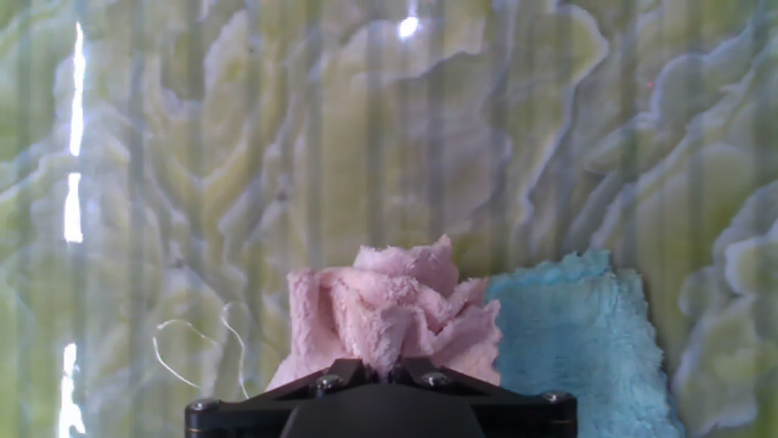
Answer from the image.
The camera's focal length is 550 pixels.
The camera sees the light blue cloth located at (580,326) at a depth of 329 mm.
